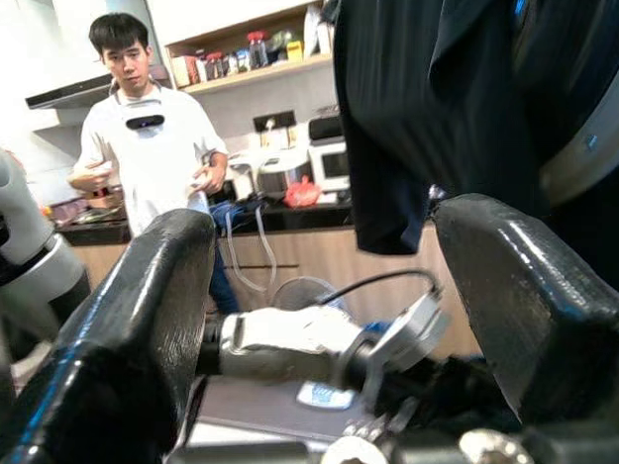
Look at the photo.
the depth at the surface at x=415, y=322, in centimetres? 31.1 centimetres
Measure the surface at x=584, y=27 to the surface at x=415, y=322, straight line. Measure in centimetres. 23.5 centimetres
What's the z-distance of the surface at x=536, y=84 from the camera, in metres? 0.279 metres
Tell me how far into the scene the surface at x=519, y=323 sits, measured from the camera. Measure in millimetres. 68 millimetres
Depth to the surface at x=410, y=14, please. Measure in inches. 14.9 inches
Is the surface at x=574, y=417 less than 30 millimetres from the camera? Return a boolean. false
